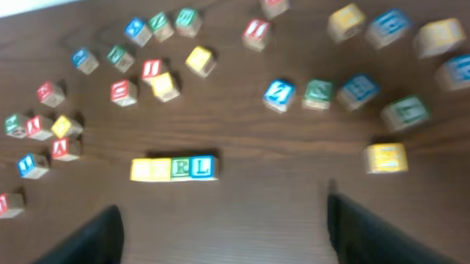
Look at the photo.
With the gripper opened to 0.88 inches, will the blue-lettered cube seen at column 360, row 89 fit between the fingers?
No

Give the 3D distance separating the yellow cube seen at column 387, row 160 and the blue-lettered cube seen at column 360, row 89. Reply in plain English.
The actual distance between the yellow cube seen at column 387, row 160 and the blue-lettered cube seen at column 360, row 89 is close to 3.6 inches.

